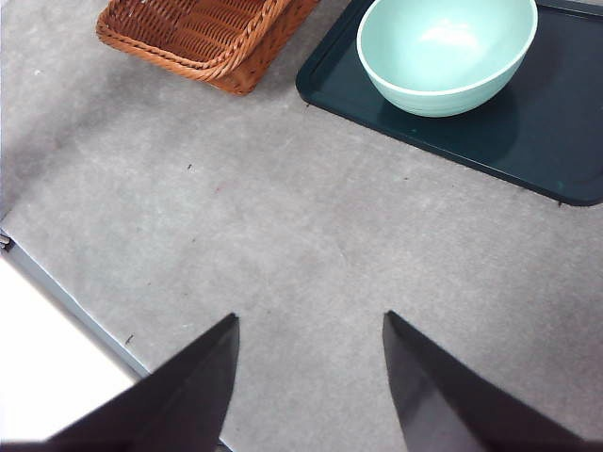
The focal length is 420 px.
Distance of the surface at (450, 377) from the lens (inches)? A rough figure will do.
3 in.
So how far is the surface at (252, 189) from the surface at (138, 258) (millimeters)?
116 mm.
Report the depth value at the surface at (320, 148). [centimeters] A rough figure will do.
36 cm.
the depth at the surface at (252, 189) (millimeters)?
360 mm.
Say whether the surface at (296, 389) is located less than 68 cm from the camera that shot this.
Yes.
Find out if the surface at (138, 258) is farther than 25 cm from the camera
Yes.
